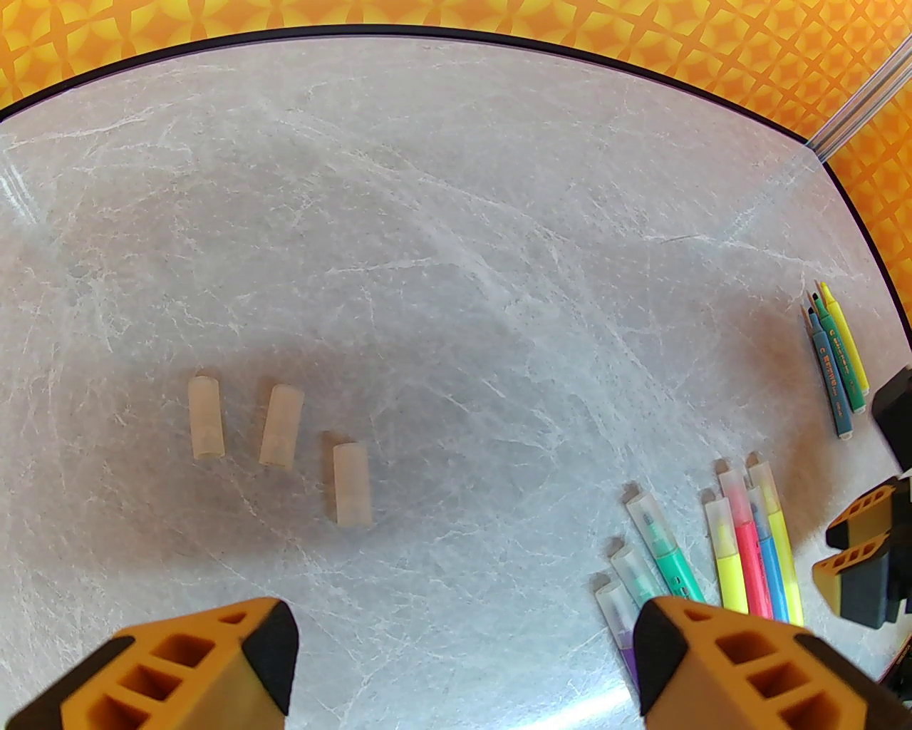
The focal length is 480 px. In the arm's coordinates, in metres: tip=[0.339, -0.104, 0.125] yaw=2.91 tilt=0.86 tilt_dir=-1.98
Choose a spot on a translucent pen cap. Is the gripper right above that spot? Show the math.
Translucent pen cap: at (717, 510)
Spot straight below the gripper: (376, 580)
Error right in the picture ≈ 0.196 m
Error up in the picture ≈ 0.025 m
Picture right, in the arm's axes = (cos(yaw), sin(yaw)) = (cos(2.91), sin(2.91)) = (-0.973, 0.230)
Picture up, in the arm's axes = (-sin(yaw), cos(yaw)) = (-0.230, -0.973)
Move = error right × picture right + error up × picture up = 0.196 × (-0.973, 0.230) + 0.025 × (-0.230, -0.973) = (-0.196, 0.021) m
Goal = tip + move = (0.339, -0.104) + (-0.196, 0.021) = (0.143, -0.083) m
Length of the move = √((-0.196)² + 0.021²) = 0.197 m
Lined up (within 0.02 m)? 0.197 ≥ 0.02, so no
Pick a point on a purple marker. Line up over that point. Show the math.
Purple marker: at (618, 609)
Spot straight below the gripper: (376, 580)
Error right in the picture ≈ 0.119 m
Error up in the picture ≈ -0.022 m
Picture right, in the arm's axes = (cos(yaw), sin(yaw)) = (cos(2.91), sin(2.91)) = (-0.973, 0.230)
Picture up, in the arm's axes = (-sin(yaw), cos(yaw)) = (-0.230, -0.973)
Move = error right × picture right + error up × picture up = 0.119 × (-0.973, 0.230) + (-0.022) × (-0.230, -0.973) = (-0.111, 0.049) m
Goal = tip + move = (0.339, -0.104) + (-0.111, 0.049) = (0.228, -0.055) m
Length of the move = √((-0.111)² + 0.049²) = 0.121 m
Lined up already (within 0.02 m)? 0.121 ≥ 0.02, so no
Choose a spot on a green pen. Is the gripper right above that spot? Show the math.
Green pen: at (653, 528)
Spot straight below the gripper: (376, 580)
Error right in the picture ≈ 0.140 m
Error up in the picture ≈ 0.019 m
Picture right, in the arm's axes = (cos(yaw), sin(yaw)) = (cos(2.91), sin(2.91)) = (-0.973, 0.230)
Picture up, in the arm's axes = (-sin(yaw), cos(yaw)) = (-0.230, -0.973)
Move = error right × picture right + error up × picture up = 0.140 × (-0.973, 0.230) + 0.019 × (-0.230, -0.973) = (-0.141, 0.014) m
Goal = tip + move = (0.339, -0.104) + (-0.141, 0.014) = (0.198, -0.090) m
Length of the move = √((-0.141)² + 0.014²) = 0.142 m
Lined up (within 0.02 m)? 0.142 ≥ 0.02, so no
